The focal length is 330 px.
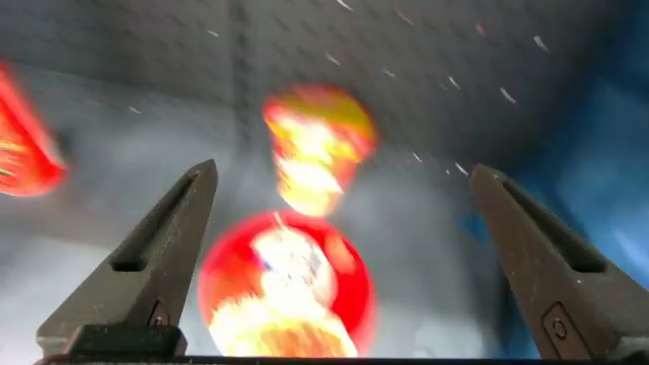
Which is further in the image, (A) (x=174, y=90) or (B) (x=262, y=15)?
(A) (x=174, y=90)

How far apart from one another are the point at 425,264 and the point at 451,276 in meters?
0.030

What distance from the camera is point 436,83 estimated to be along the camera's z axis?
339 mm

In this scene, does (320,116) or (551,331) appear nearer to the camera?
(551,331)

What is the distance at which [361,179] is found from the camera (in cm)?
40.7

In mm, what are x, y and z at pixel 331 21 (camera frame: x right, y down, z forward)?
(8, -145, 303)

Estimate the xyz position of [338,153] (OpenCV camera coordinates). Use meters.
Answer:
(0.015, -0.025, 0.317)

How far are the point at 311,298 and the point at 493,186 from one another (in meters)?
0.139

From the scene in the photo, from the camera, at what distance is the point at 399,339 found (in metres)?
0.299

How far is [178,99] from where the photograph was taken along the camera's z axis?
381 millimetres

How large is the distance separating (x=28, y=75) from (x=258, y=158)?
0.912 feet

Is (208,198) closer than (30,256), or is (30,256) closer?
(208,198)

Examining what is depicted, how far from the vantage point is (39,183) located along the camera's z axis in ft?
1.075

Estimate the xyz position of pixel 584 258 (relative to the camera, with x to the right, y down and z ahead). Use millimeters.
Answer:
(62, 19, 78)

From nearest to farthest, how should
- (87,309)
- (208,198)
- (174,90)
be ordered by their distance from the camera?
(87,309) → (208,198) → (174,90)

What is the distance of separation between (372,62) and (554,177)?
0.199 metres

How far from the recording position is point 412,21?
0.973 ft

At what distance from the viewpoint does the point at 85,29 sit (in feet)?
1.085

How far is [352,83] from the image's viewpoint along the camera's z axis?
34.7cm

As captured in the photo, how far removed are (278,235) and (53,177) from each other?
278mm

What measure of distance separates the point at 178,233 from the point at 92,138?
0.399 metres

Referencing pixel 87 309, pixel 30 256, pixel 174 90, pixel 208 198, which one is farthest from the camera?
pixel 174 90

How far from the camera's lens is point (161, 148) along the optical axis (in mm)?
399
